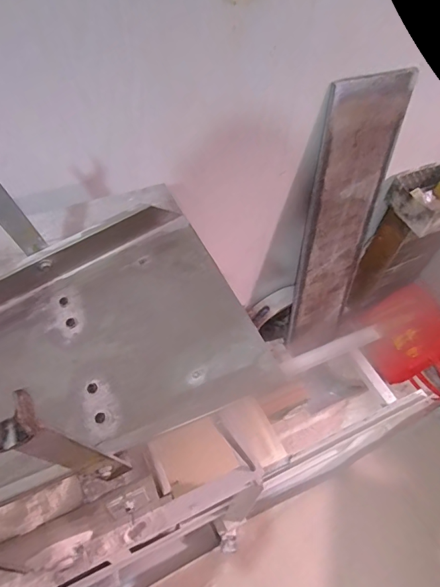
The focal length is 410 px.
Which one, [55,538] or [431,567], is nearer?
[55,538]

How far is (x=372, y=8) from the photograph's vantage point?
2.866 feet

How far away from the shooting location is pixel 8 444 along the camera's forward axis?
11.08 inches

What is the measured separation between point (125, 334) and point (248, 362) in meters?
0.170

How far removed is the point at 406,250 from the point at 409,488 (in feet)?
3.149

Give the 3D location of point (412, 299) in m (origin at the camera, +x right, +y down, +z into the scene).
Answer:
(0.823, 0.024, 1.739)

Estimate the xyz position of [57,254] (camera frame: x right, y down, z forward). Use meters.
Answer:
(-0.229, -0.055, 0.572)

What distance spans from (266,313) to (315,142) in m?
0.699

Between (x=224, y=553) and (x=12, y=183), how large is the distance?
1248 mm

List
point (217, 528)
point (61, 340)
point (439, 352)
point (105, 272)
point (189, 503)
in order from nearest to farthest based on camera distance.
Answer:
point (61, 340)
point (105, 272)
point (189, 503)
point (217, 528)
point (439, 352)

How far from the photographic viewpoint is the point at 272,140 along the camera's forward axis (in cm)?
101.3

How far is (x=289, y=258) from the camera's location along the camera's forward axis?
4.858ft

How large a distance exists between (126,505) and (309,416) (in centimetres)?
113.1

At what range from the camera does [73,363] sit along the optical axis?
0.528m

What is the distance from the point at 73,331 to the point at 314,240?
97.5 cm

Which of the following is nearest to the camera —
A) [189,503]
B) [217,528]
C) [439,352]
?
[189,503]

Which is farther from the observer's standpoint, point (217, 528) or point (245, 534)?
point (245, 534)

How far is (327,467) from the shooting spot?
5.027ft

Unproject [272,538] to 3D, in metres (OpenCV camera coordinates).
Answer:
(0.177, 0.834, 1.386)

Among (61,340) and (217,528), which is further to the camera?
(217,528)

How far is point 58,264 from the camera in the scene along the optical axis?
584 millimetres

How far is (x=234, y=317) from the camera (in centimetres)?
51.8

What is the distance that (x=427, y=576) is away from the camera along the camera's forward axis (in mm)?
1463
